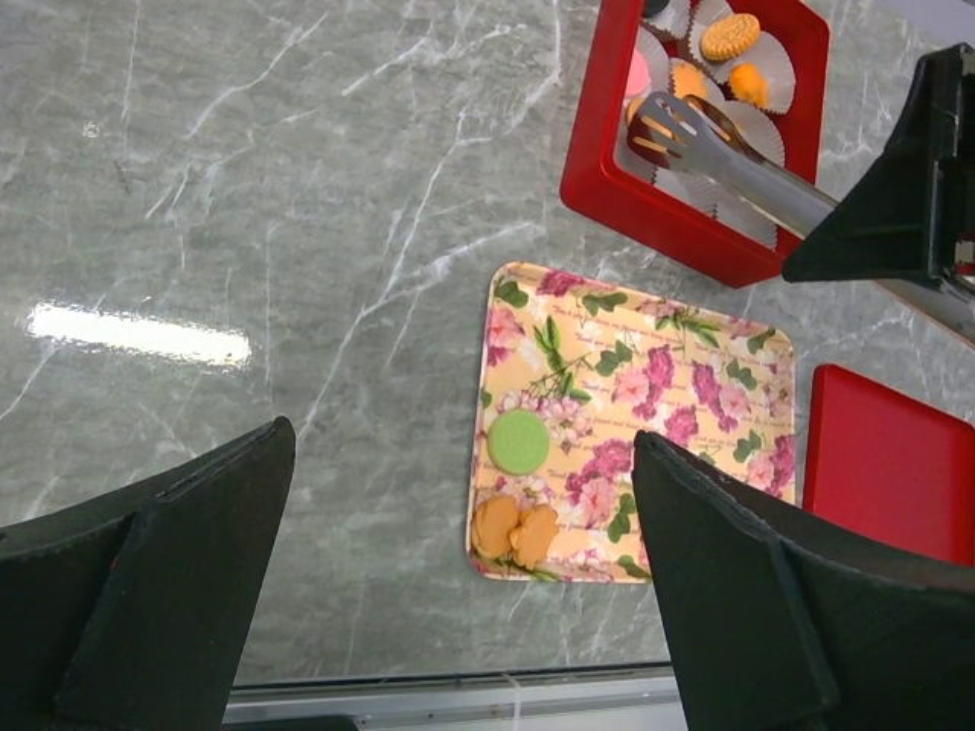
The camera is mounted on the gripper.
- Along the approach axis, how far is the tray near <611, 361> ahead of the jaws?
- 8.3 in
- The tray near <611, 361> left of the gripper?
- no
